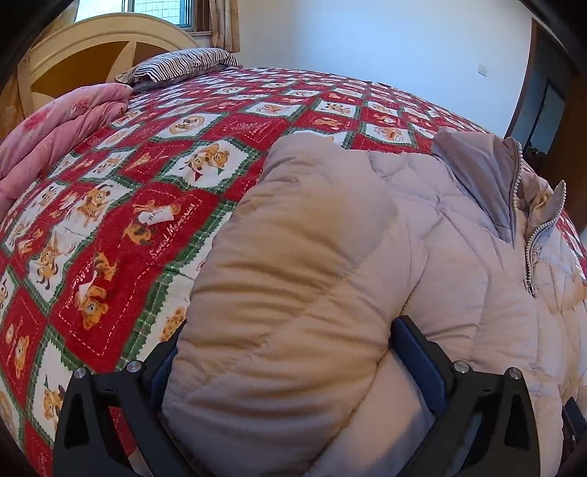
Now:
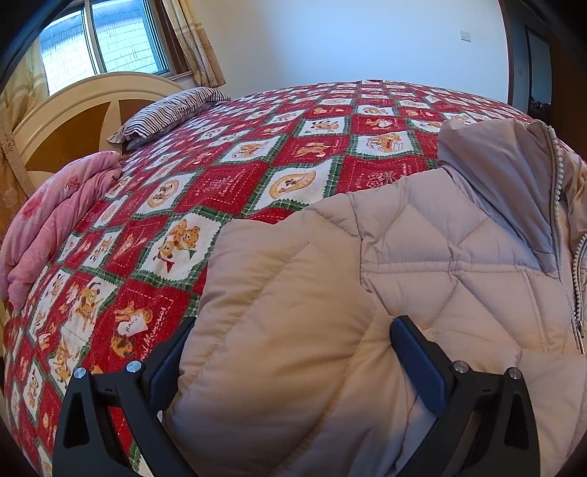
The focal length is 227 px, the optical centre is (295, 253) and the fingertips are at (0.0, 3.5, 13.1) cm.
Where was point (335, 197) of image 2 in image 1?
[355, 150]
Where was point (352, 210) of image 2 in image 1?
[368, 158]
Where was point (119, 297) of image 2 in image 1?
[138, 196]
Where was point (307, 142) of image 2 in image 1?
[323, 117]
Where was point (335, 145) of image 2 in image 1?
[347, 124]
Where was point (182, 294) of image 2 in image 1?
[212, 197]
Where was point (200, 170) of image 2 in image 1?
[226, 113]
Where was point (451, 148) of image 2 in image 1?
[443, 147]
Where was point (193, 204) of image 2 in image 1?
[222, 136]
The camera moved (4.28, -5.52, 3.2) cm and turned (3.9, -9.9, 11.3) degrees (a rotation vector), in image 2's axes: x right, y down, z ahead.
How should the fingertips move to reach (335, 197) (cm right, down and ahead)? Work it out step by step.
In image 1: (355, 150)
Lens distortion: too large to triangulate
Depth ≈ 15.6 cm
Right of the camera = (x - centre x) * depth / focal length = (335 - 295) * 15.6 / 227 = 2.7 cm
Down from the camera = (y - centre y) * depth / focal length = (197 - 253) * 15.6 / 227 = -3.8 cm
Offset = (right, down, depth) - fingertips = (2.7, -3.8, 15.6) - (0.0, 3.5, 13.1) = (2.7, -7.3, 2.5) cm
Between the fingers? no
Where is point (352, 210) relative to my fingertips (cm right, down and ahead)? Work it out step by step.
In image 1: (368, 158)
Lens distortion: too large to triangulate
Depth ≈ 13.9 cm
Right of the camera = (x - centre x) * depth / focal length = (352 - 295) * 13.9 / 227 = 3.5 cm
Down from the camera = (y - centre y) * depth / focal length = (210 - 253) * 13.9 / 227 = -2.6 cm
Offset = (right, down, depth) - fingertips = (3.5, -2.6, 13.9) - (0.0, 3.5, 13.1) = (3.5, -6.1, 0.8) cm
Between the fingers? no
